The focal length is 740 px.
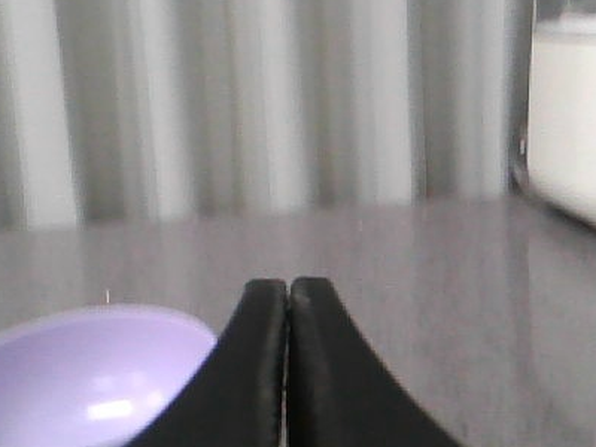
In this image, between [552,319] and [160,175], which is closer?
[552,319]

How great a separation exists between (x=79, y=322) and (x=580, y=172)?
1.492 feet

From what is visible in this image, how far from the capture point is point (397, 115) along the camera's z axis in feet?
2.629

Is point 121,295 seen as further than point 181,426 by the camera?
Yes

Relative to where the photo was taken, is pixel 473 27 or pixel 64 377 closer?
pixel 64 377

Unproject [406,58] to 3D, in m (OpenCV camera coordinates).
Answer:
(0.116, -0.176, 0.779)

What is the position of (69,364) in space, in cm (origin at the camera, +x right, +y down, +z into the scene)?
(-12.4, 7.6, 41.1)

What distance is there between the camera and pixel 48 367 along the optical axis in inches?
16.02

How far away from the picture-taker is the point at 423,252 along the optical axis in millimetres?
657

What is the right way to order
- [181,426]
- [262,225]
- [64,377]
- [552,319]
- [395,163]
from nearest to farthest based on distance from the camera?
[181,426] → [64,377] → [552,319] → [262,225] → [395,163]

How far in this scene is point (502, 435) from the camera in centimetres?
39.0

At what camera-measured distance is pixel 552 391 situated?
0.428 m

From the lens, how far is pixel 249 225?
0.765m

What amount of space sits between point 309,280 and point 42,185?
0.739 meters

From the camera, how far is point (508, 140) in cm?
81.6

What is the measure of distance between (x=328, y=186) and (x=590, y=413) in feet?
1.550

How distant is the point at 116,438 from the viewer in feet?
1.009

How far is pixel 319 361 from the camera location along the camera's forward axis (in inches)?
3.61

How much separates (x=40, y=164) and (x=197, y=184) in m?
0.168

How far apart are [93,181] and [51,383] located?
0.435 m

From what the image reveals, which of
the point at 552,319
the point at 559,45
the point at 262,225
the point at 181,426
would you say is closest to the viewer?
the point at 181,426

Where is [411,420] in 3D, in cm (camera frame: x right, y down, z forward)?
(1.2, 2.0, 8.0)

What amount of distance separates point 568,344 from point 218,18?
491 millimetres
